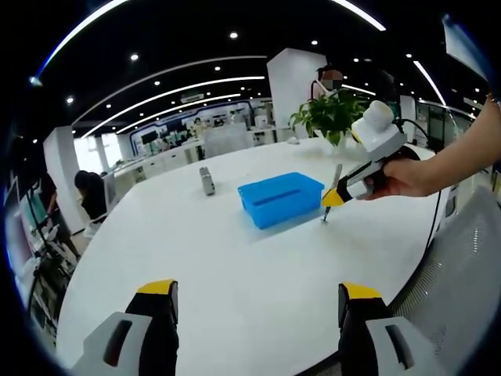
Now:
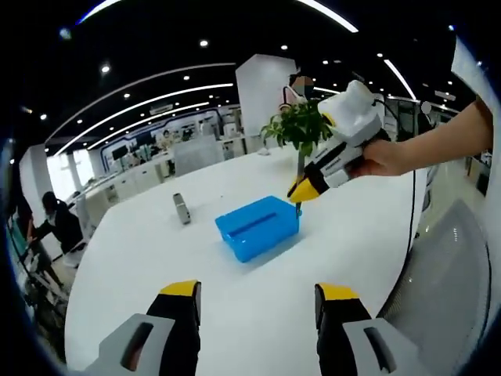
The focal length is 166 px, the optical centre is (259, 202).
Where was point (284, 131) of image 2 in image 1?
[313, 120]
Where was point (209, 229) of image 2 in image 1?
[232, 199]
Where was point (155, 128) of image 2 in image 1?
[186, 116]
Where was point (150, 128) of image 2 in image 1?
[181, 116]
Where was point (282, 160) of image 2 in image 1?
[311, 149]
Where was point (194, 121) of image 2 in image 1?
[226, 111]
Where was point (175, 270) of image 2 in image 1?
[192, 234]
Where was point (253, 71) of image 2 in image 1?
[284, 65]
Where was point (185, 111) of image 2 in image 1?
[216, 101]
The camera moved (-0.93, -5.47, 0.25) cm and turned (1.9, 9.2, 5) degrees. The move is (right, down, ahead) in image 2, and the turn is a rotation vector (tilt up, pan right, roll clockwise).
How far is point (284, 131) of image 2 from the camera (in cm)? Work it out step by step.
In image 1: (313, 120)
Lens distortion: too large to triangulate
Depth: about 70.9 cm
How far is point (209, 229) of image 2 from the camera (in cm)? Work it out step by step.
In image 1: (232, 199)
Lens distortion: small
Without the rotation = (232, 199) rotated by (-1.9, -9.2, -5) degrees = (204, 208)
Shift in y = 208 - 229 = -21 px
Pixels from centre = 208 - 202 = 6 px
Depth = (focal length * move down - pixels from centre * move ahead) / shift = (166 * (-5.47) - 6 * 0.25) / (-21) = (-908.02 - 1.5) / (-21) = -909.52 / (-21) = 43.3 cm
